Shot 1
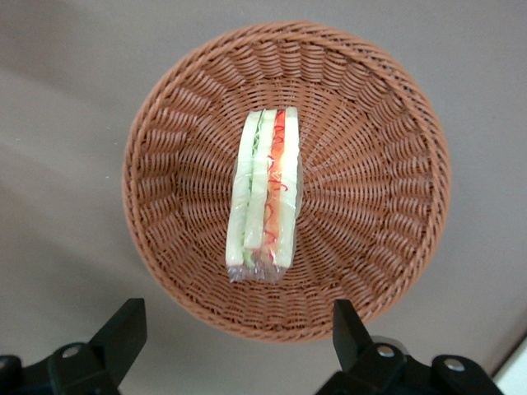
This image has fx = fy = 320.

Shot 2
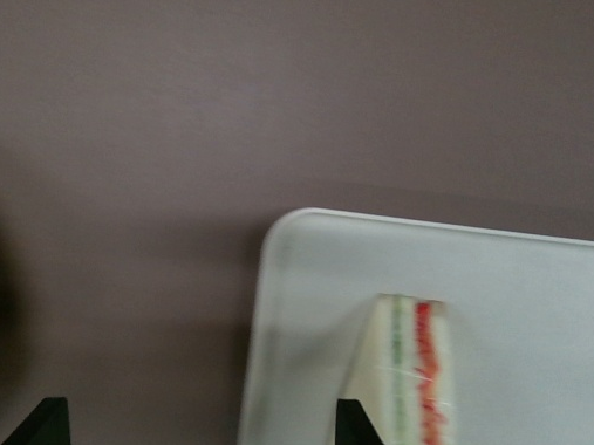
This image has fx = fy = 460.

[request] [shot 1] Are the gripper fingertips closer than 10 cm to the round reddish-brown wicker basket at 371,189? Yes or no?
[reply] No.
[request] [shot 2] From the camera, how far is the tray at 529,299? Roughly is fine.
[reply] Approximately 33 cm.
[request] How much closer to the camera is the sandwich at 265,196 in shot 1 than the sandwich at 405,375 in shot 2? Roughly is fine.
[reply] 6 cm.
